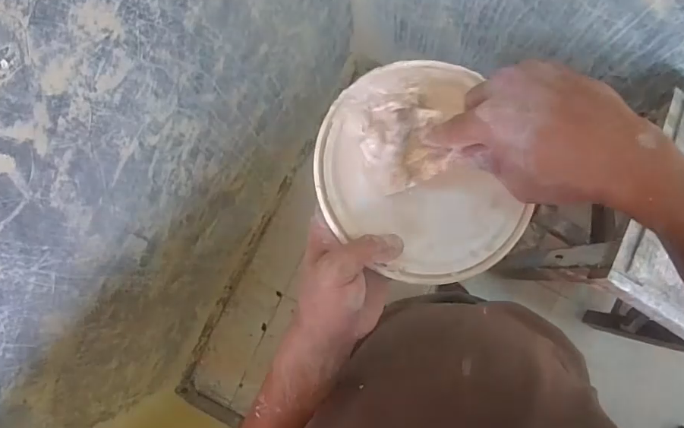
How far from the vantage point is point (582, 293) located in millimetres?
1427

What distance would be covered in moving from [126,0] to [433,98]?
33.9 centimetres

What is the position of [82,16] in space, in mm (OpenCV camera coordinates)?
(-257, -196, 379)

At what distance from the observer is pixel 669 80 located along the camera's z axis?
2.550 ft

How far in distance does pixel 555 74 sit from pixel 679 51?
70.3 centimetres

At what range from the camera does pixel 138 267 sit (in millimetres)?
776

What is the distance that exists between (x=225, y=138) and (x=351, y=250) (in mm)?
610

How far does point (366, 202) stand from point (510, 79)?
0.154 m

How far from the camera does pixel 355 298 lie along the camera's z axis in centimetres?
33.3

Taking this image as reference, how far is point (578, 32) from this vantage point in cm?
82.1

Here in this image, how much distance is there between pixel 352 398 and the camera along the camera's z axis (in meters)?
0.347

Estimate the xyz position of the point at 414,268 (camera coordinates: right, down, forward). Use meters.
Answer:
(0.056, 0.041, 0.354)

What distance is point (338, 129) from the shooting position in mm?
362

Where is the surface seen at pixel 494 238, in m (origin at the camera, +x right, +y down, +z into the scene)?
(0.122, 0.019, 0.361)

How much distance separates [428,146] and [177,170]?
53.5cm

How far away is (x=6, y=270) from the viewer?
43.0 centimetres

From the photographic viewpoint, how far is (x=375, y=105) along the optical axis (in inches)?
14.42
